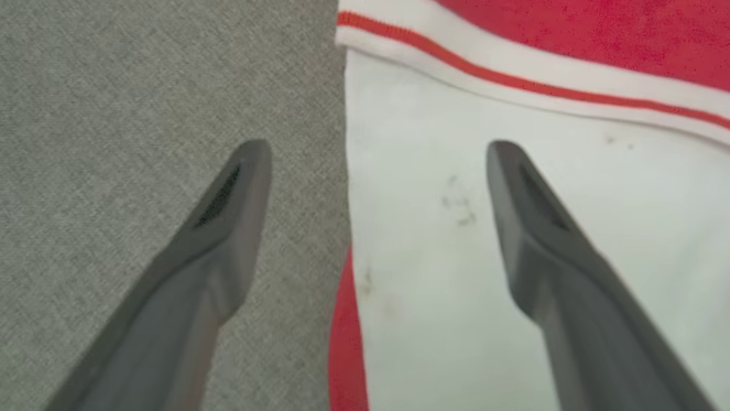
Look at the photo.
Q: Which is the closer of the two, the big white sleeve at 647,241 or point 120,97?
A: It's the big white sleeve at 647,241.
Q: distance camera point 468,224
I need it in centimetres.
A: Around 14.1 centimetres.
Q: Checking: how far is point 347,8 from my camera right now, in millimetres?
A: It's 120 millimetres away.
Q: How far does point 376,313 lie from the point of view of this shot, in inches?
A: 5.4 inches.
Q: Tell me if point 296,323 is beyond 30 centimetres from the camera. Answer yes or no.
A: No.
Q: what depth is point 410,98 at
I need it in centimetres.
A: Maybe 13.7 centimetres.
